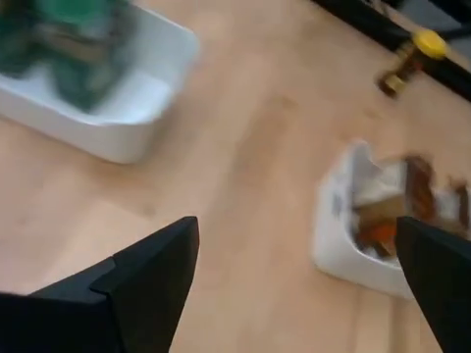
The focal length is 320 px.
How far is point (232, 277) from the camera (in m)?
0.31
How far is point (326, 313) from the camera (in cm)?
32.8
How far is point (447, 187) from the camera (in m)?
0.51
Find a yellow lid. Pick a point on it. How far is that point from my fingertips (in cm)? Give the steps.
Where the fingertips would meet: pixel (295, 235), depth: about 11.0 cm
Yellow lid: pixel (430, 42), depth: about 48.2 cm
Forward = object depth - fingertip depth = 48.2 - 11.0 = 37.2 cm
Right of the fingertips: about 24.2 cm
Down from the fingertips: about -22.9 cm
Straight-line distance = sqrt(forward^2 + right^2 + down^2) = sqrt(37.2^2 + 24.2^2 + (-22.9)^2) = 49.9 cm
